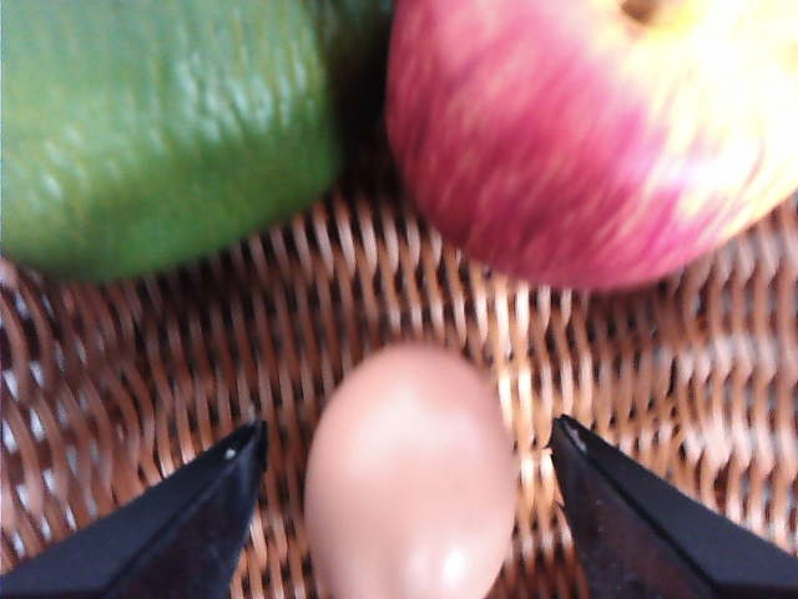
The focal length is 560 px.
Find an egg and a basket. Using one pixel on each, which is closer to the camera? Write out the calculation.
Egg: pixel (412, 479), depth ≈ 10.1 cm
Basket: pixel (129, 374), depth ≈ 13.2 cm
Comparison: 10.1 < 13.2
Answer: egg
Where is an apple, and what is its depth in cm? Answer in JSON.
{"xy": [589, 142], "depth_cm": 6.8}
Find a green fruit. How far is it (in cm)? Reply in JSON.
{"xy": [172, 125], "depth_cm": 8.3}
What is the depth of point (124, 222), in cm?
9.1
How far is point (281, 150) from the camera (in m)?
0.094
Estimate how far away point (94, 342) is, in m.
0.126
